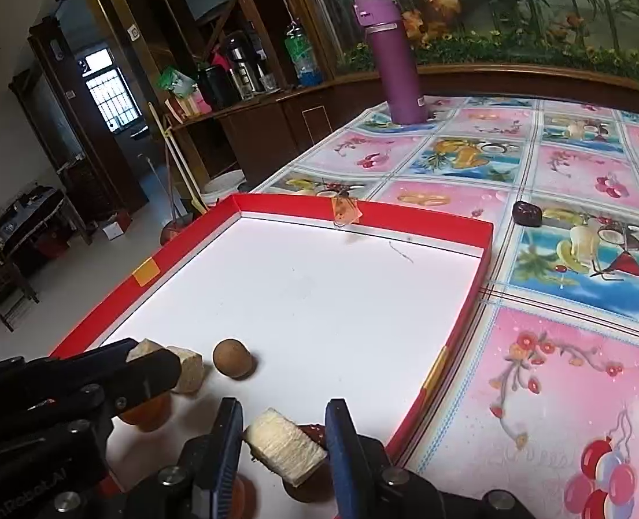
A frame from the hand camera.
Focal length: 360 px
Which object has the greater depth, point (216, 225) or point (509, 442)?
Point (216, 225)
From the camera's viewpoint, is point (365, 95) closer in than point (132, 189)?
Yes
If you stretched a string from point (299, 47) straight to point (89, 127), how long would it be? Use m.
2.67 m
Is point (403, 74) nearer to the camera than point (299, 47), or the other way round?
Point (403, 74)
